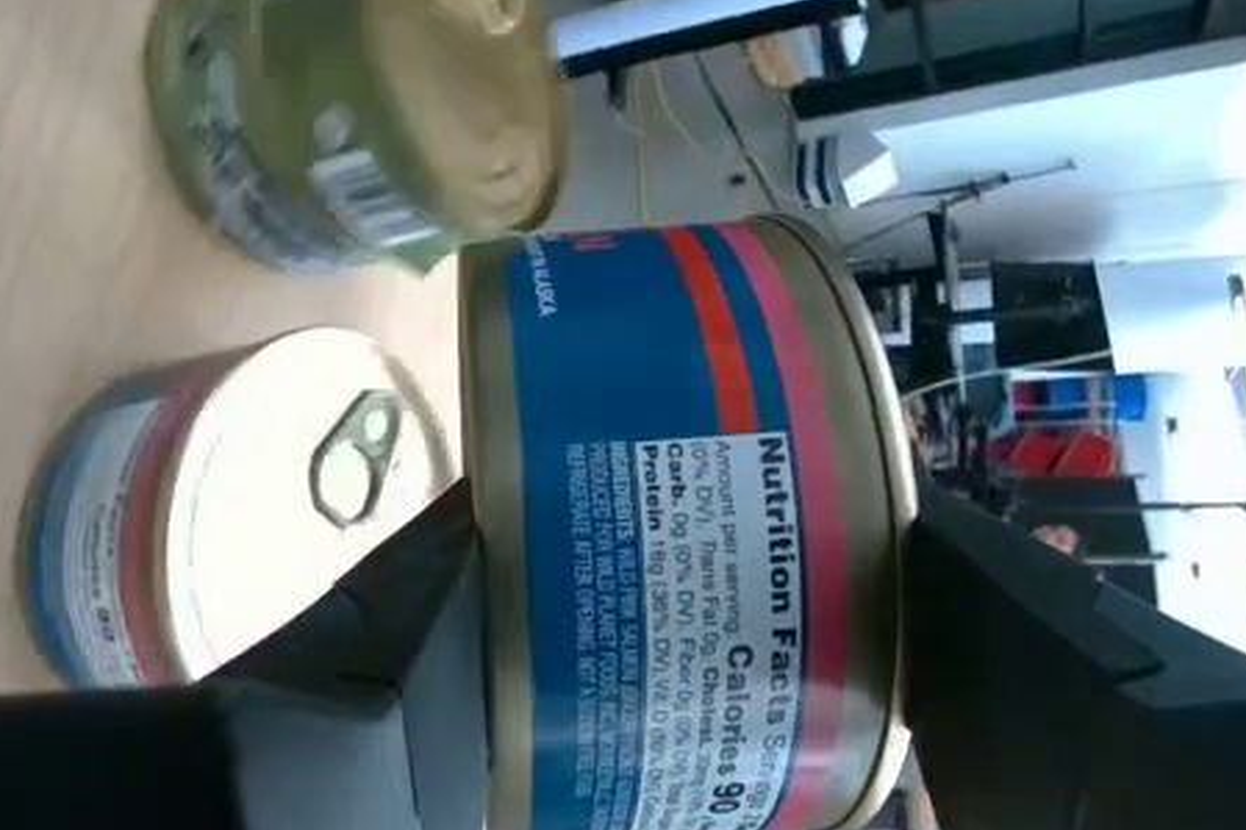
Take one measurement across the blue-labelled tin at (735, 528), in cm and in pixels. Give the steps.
Actual span ≈ 4.3 cm
Edge pixels: (486, 546), (915, 516)
Span in pixels = √((915 − 486)² + (546 − 516)²) = 430 px
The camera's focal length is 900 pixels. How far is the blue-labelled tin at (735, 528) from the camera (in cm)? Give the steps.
Depth = focal length × actual span / span in pixels = 900 × 4.3 / 430 = 9.0 cm
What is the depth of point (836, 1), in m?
2.290
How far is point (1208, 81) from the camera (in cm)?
463.5
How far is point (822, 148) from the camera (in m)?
5.643
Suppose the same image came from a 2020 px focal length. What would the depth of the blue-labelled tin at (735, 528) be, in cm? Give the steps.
Depth = focal length × actual span / span in pixels = 2020 × 4.3 / 430 = 20.2 cm
